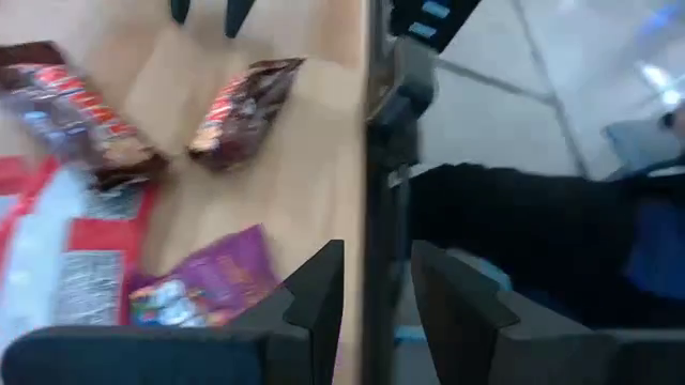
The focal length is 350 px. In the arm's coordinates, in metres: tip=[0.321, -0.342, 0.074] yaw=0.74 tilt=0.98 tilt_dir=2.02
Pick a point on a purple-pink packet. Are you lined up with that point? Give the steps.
Purple-pink packet: at (203, 288)
Going straight down, the gripper lands at: (305, 313)
Error right in the picture ~ -0.048 m
Error up in the picture ~ 0.002 m
Picture right, in the arm's axes = (cos(yaw), sin(yaw)) = (cos(0.74), sin(0.74)) = (0.738, 0.674)
Picture up, in the arm's axes = (-sin(yaw), cos(yaw)) = (-0.674, 0.738)
Move = error right * picture right + error up * picture up = -0.048 * (0.738, 0.674) + 0.002 * (-0.674, 0.738) = (-0.037, -0.031) m
Target = tip + move = (0.321, -0.342) + (-0.037, -0.031) = (0.284, -0.373) m
Length of the move = sqrt((-0.037)**2 + (-0.031)**2) = 0.048 m
Lined up (within 0.02 m)? 0.048 >= 0.02, so no
